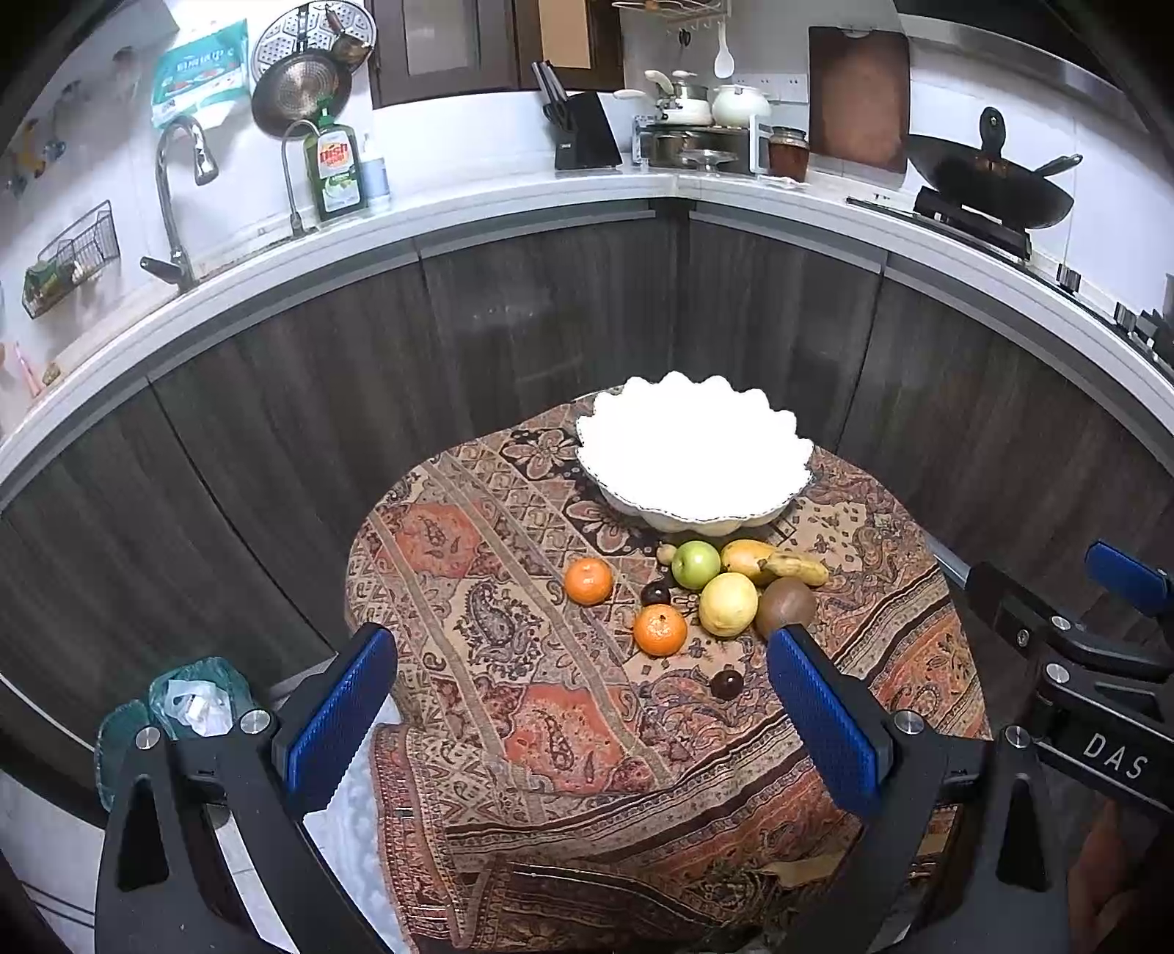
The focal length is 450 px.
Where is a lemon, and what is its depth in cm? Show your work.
Position in the image: (727, 607)
Opposite edges: (704, 628), (751, 581)
Size in pixels = √((751 − 704)² + (628 − 581)²) = 66 px
True size ≈ 5.9 cm
Depth = focal length × true size ÷ size in pixels = 450 × 5.9 ÷ 66 = 40.2 cm
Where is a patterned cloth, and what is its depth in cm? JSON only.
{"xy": [569, 789], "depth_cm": 28.2}
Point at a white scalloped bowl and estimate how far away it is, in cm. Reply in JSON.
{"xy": [735, 461], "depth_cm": 56.4}
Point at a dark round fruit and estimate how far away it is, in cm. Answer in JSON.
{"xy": [727, 684], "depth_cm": 34.4}
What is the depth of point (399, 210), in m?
0.431
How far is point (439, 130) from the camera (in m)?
0.772
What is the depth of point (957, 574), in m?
0.479
